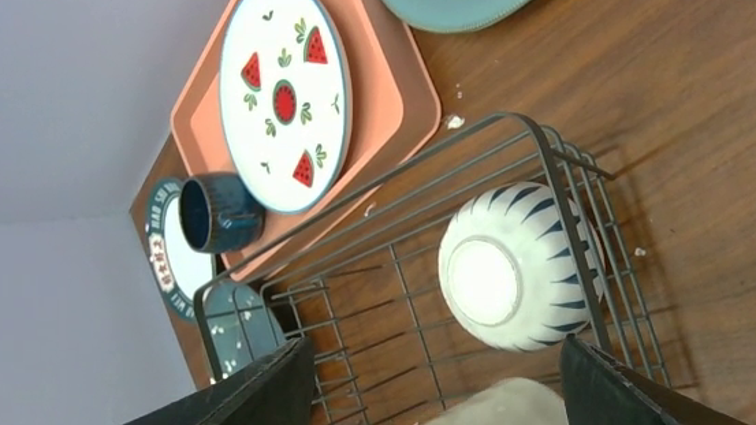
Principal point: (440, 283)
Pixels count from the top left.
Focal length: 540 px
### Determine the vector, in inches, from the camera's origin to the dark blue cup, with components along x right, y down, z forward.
[-8.5, -2.6, 20.8]

